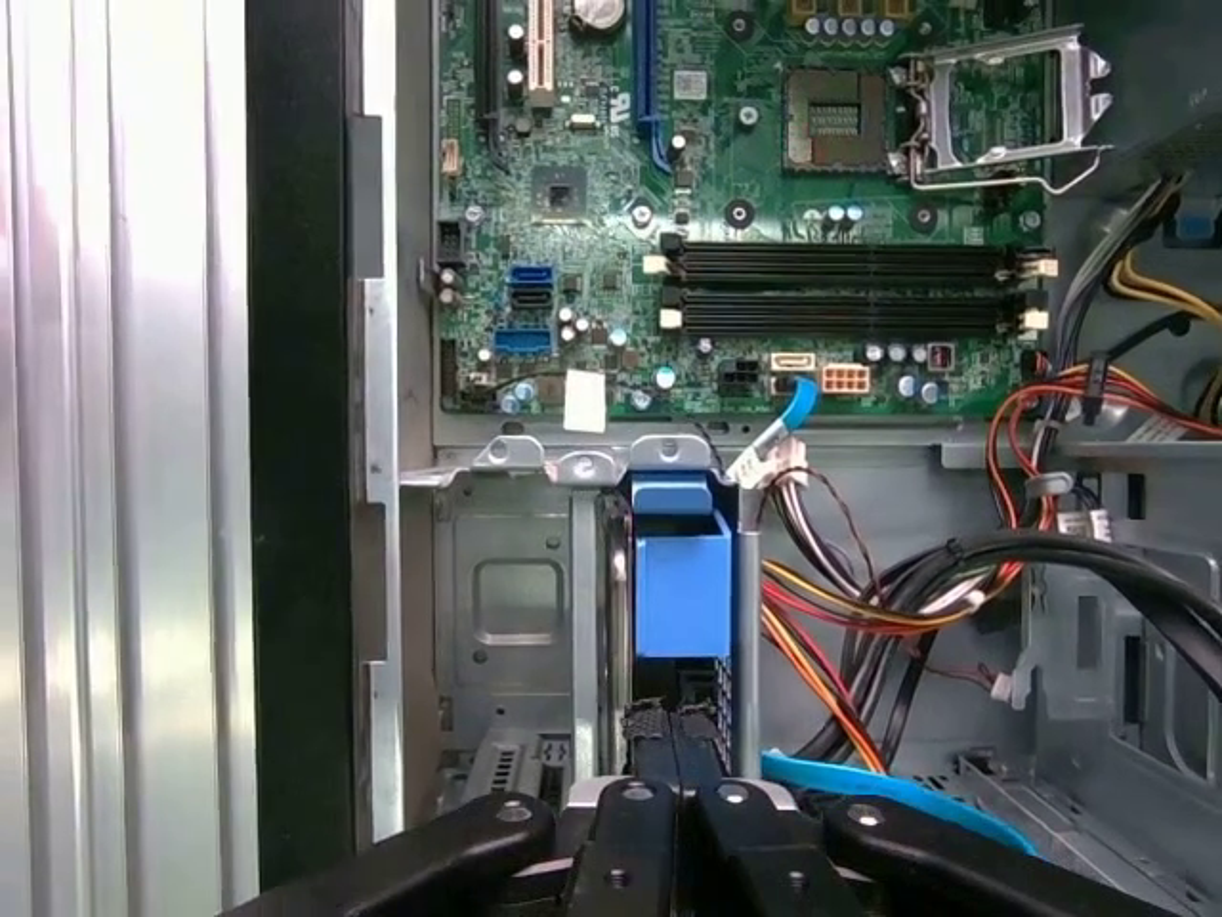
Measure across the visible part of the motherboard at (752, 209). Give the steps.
True span: about 24.2 cm
Edge pixels: (440, 209), (1043, 209)
Apparent span = 1043 - 440 = 603 px
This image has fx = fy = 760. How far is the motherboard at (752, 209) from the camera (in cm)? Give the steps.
Depth = focal length * true span / apparent span = 760 * 24.2 / 603 = 30.5 cm
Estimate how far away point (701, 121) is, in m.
0.298
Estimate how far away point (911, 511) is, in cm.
31.6
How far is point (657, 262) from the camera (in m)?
0.280
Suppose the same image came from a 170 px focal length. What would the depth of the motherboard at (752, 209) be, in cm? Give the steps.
Depth = focal length * true span / apparent span = 170 * 24.2 / 603 = 6.8 cm
